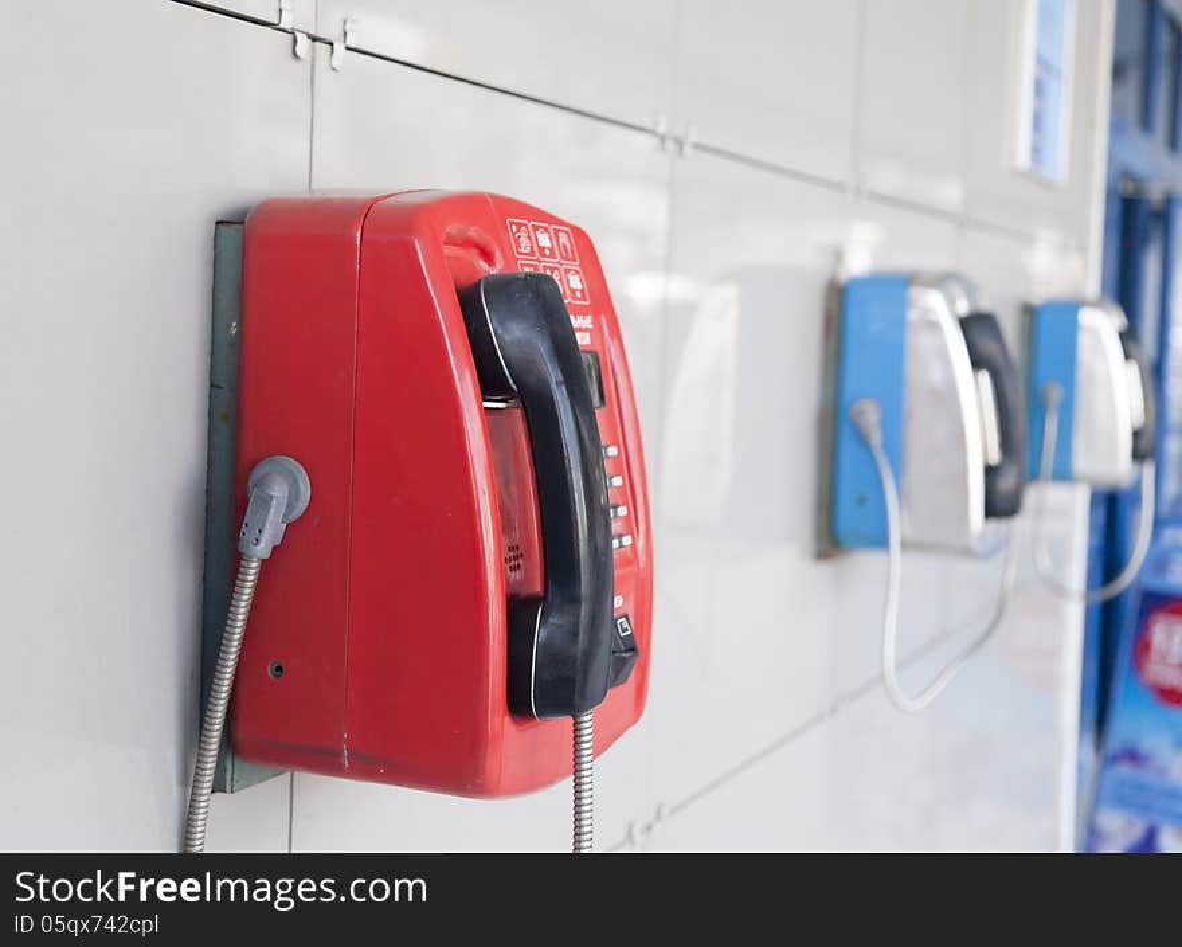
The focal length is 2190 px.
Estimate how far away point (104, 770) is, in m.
1.006
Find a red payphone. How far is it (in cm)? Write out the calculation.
Position in the image: (441, 492)
Edge pixels: (419, 191), (462, 793)
Size in pixels = sqrt((462 - 419)**2 + (793 - 191)**2) = 604 px
Real size ~ 28.5 cm
Distance from the camera = focal length * real size / size in pixels = 2190 * 28.5 / 604 = 103.3 cm
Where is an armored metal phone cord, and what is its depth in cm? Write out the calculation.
Position in the image: (254, 546)
Edge pixels: (184, 849), (284, 457)
Size in pixels = sqrt((284 - 184)**2 + (849 - 457)**2) = 405 px
Real size ~ 18.8 cm
Distance from the camera = focal length * real size / size in pixels = 2190 * 18.8 / 405 = 101.7 cm
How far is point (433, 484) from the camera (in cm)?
101.1
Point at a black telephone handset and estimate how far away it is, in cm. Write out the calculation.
Position in the image: (564, 490)
Edge pixels: (524, 273), (580, 712)
Size in pixels = sqrt((580 - 524)**2 + (712 - 273)**2) = 443 px
Real size ~ 21.0 cm
Distance from the camera = focal length * real size / size in pixels = 2190 * 21.0 / 443 = 103.8 cm
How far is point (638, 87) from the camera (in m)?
1.400
